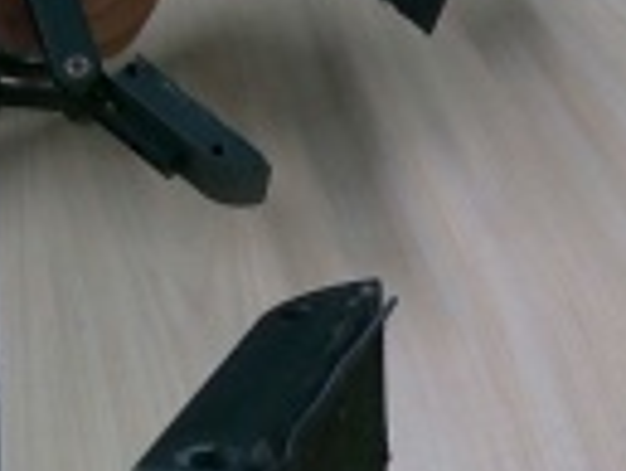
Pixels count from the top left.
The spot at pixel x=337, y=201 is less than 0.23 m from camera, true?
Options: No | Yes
No
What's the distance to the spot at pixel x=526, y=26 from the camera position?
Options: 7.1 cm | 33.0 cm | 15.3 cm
33.0 cm
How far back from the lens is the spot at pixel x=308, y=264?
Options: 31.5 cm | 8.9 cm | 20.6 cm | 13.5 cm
31.5 cm
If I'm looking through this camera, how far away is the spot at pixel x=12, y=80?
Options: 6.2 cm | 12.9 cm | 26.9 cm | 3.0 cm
26.9 cm
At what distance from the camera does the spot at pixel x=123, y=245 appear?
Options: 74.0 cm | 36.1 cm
36.1 cm
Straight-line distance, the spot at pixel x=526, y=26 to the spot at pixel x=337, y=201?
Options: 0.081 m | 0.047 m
0.081 m
